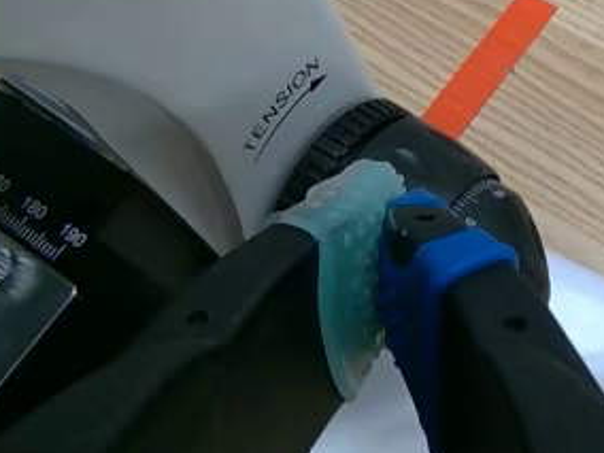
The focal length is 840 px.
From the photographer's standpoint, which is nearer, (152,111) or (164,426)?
(164,426)

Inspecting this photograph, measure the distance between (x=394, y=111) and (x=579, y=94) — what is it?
0.184 metres

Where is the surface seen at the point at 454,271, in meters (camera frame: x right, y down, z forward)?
(0.019, 0.005, 0.101)

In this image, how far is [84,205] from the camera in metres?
0.168

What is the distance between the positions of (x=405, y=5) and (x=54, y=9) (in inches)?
11.62

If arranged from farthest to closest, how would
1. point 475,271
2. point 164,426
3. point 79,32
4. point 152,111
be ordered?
point 152,111, point 79,32, point 475,271, point 164,426

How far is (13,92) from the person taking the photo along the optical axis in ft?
0.613

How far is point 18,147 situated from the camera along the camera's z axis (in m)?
0.176

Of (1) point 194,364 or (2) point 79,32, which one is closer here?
(1) point 194,364

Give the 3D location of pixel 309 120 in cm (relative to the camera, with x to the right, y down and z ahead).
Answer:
(0.2, -2.5, 19.8)

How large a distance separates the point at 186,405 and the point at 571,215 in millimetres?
285

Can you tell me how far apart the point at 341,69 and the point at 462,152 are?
0.037 m

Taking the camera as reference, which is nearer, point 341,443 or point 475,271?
point 475,271

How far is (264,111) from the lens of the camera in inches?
7.19

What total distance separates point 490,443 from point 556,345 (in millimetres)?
12

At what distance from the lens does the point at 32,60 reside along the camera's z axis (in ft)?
0.427

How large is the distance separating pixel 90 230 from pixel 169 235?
19 millimetres

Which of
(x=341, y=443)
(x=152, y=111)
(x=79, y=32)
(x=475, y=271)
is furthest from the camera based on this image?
(x=341, y=443)

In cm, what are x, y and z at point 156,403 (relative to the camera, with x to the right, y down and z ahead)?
(-1.3, 1.6, 8.0)

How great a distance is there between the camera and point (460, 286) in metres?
0.098

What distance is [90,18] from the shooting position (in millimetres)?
134

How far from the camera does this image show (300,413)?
111 millimetres

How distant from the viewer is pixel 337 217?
11.7 centimetres
